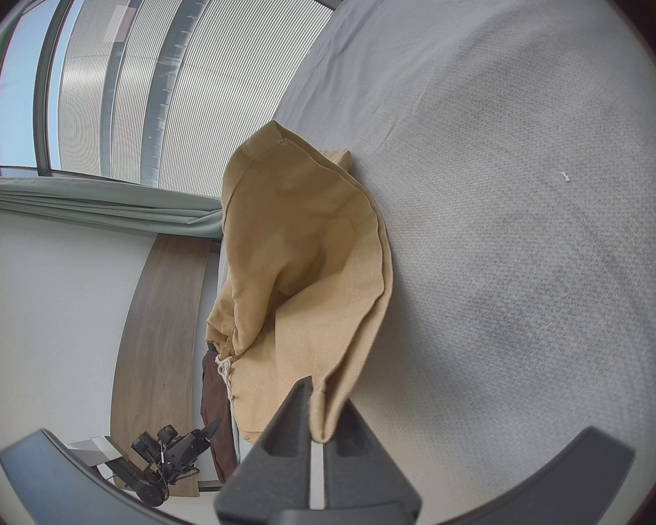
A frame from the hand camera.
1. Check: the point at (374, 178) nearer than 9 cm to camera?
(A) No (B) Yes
A
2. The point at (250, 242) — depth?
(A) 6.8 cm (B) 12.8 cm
B
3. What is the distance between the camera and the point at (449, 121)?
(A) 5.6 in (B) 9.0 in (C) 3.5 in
C
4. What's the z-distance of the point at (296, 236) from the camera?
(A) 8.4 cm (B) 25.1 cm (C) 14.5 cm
C
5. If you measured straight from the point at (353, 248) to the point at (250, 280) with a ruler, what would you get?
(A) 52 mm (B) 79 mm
B
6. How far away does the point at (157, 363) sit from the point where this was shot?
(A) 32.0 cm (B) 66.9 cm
B
